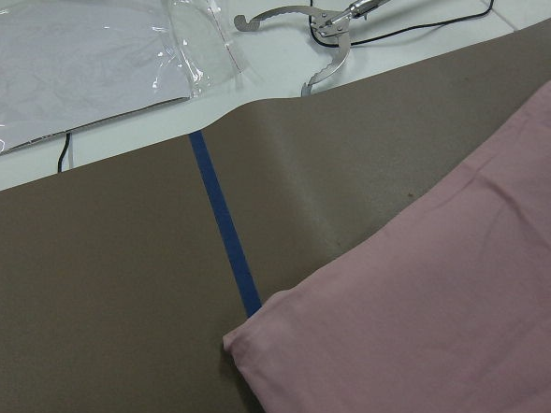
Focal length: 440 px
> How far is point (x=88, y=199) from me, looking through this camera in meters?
approx. 0.309 metres
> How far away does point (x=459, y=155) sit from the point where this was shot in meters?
approx. 0.304 metres
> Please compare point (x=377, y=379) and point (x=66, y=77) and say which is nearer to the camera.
point (x=377, y=379)
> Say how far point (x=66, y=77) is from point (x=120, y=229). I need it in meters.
approx. 0.353 metres
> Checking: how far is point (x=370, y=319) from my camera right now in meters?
approx. 0.244 metres
